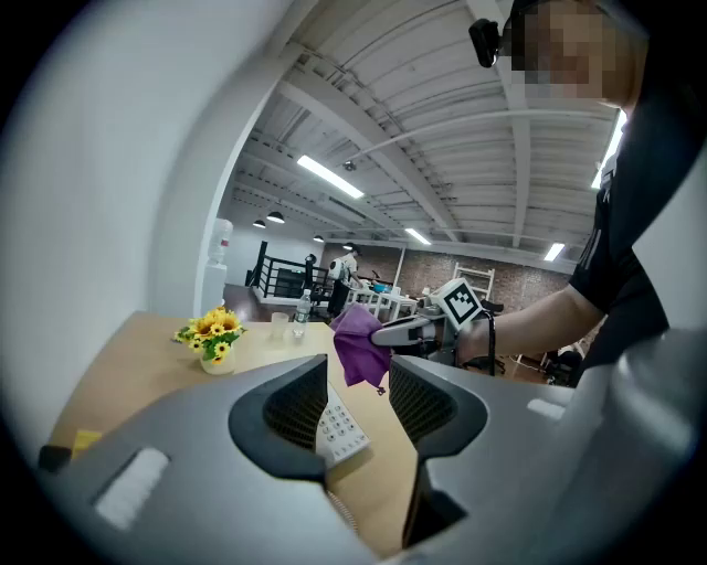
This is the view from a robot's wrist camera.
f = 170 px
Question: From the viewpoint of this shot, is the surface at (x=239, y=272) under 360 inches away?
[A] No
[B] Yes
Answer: [B] Yes

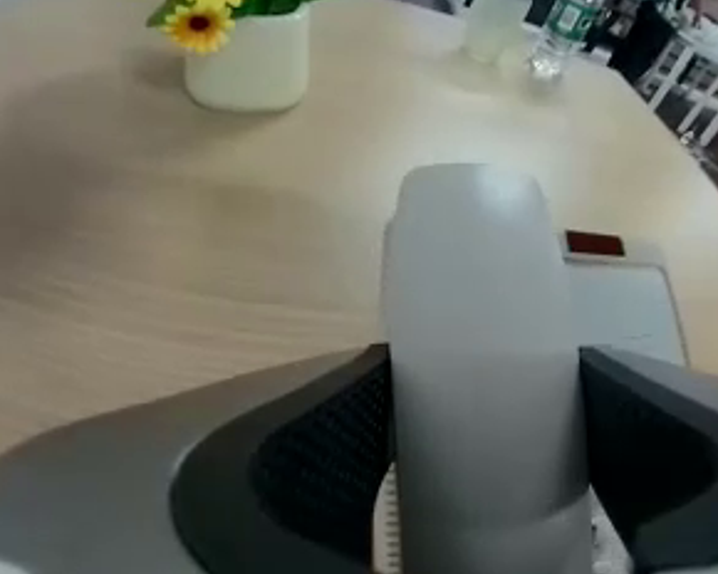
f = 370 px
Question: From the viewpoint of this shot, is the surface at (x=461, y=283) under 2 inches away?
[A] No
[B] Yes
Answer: [A] No

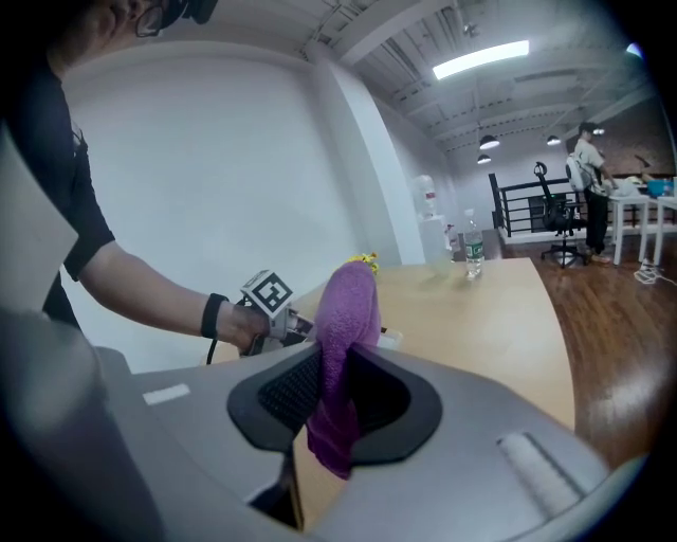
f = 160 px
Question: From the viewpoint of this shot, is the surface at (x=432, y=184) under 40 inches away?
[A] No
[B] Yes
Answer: [A] No

